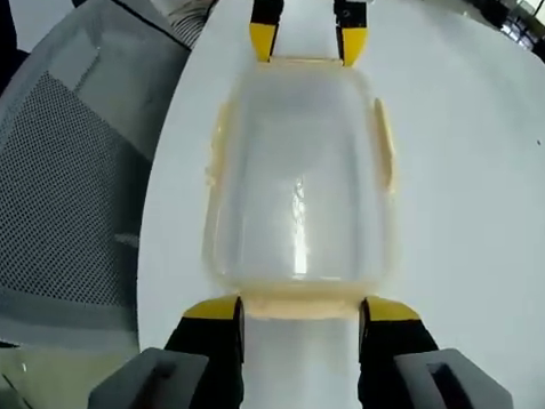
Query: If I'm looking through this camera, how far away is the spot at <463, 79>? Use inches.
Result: Maybe 10.6 inches.
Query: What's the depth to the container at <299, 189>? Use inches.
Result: The container at <299, 189> sits about 7.9 inches away.
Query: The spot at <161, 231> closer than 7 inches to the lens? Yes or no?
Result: No.
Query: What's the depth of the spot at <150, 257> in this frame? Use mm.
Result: Around 204 millimetres.
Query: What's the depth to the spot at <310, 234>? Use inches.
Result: About 7.5 inches.
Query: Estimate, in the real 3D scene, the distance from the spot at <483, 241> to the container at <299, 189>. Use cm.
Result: Roughly 21.0 centimetres.
